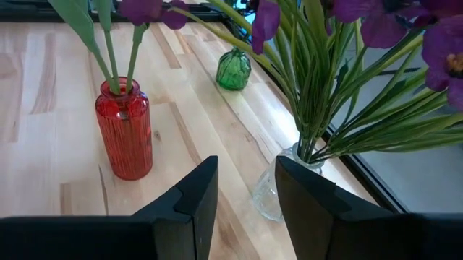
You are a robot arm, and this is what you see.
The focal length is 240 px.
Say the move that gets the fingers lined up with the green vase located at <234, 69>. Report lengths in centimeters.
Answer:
left by 0.4cm and up by 0.2cm
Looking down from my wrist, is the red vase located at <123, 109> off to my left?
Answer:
yep
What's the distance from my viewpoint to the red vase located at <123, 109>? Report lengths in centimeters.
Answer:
23.1cm
